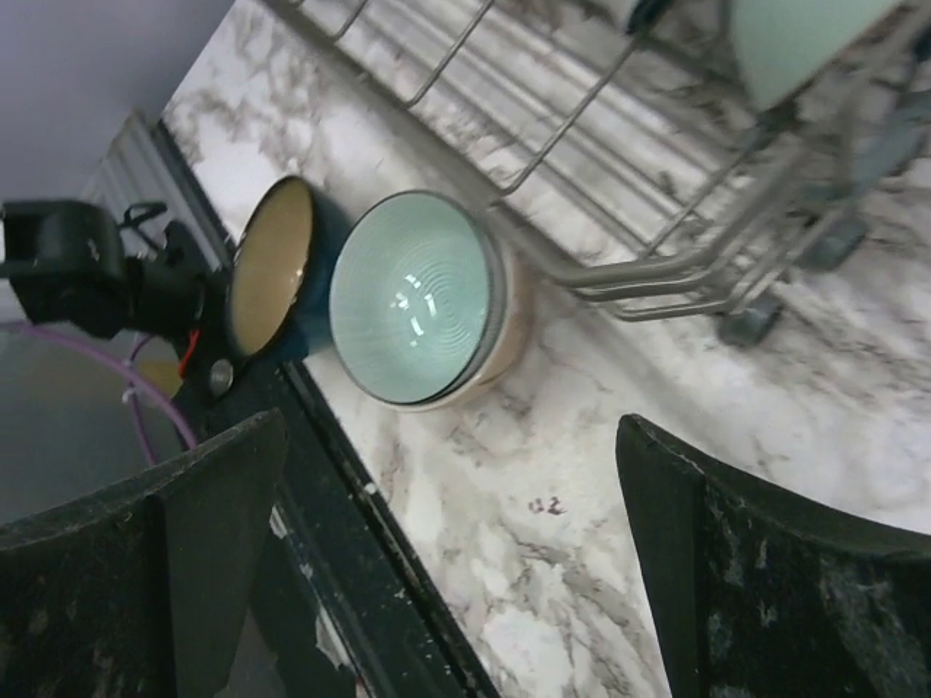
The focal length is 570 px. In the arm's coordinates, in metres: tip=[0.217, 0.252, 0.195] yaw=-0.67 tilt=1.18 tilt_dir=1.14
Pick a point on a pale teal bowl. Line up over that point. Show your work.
Pale teal bowl: at (412, 297)
Where the gripper would land: (630, 459)
Offset right in the image ≈ -0.104 m
Offset up in the image ≈ 0.094 m
Image right, in the arm's axes = (cos(yaw), sin(yaw)) = (cos(-0.67), sin(-0.67)) = (0.784, -0.621)
Image up, in the arm's axes = (-sin(yaw), cos(yaw)) = (0.621, 0.784)
Move = offset right × image right + offset up × image up = -0.104 × (0.784, -0.621) + 0.094 × (0.621, 0.784) = (-0.023, 0.138) m
Target = tip + move = (0.217, 0.252) + (-0.023, 0.138) = (0.194, 0.390) m
Length of the move = √((-0.023)² + 0.138²) = 0.140 m
Lined up before moving (within 0.02 m)? 0.140 ≥ 0.02, so no
